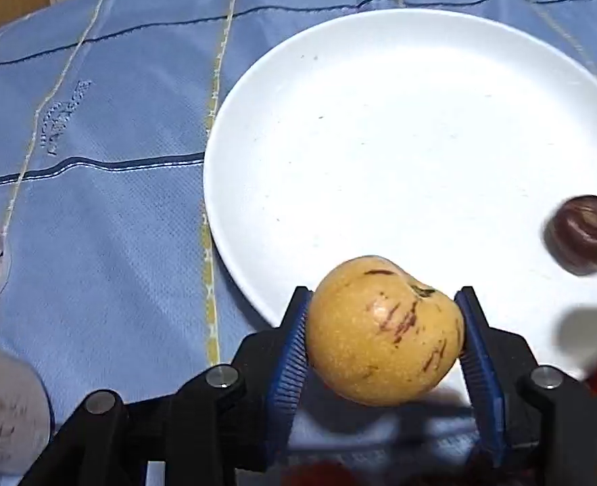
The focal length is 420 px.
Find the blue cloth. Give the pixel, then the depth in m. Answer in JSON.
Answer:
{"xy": [119, 103], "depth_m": 0.279}

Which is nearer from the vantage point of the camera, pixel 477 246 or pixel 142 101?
pixel 477 246

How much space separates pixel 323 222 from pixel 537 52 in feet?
0.631

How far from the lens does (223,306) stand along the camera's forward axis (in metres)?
0.198

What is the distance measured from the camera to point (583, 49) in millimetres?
275

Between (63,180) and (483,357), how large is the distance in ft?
0.870

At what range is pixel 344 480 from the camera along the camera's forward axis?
0.141m

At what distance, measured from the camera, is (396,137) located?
234 millimetres

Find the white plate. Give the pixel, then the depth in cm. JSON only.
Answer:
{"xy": [389, 130], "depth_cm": 23.7}

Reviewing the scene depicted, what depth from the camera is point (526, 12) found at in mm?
295

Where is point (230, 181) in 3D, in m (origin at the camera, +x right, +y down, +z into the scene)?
(-0.034, -0.029, 0.200)

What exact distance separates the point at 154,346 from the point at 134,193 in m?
0.094

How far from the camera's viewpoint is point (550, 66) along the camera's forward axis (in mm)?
227

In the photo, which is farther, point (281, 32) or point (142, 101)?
point (281, 32)

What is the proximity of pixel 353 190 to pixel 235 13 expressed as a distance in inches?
8.64

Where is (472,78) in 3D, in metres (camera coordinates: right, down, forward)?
(0.117, -0.112, 0.249)

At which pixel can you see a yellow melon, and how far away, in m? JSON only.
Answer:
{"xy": [386, 331], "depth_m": 0.089}

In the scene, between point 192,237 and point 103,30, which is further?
point 103,30

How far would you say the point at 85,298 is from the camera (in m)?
0.206

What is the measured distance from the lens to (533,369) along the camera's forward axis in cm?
7.5
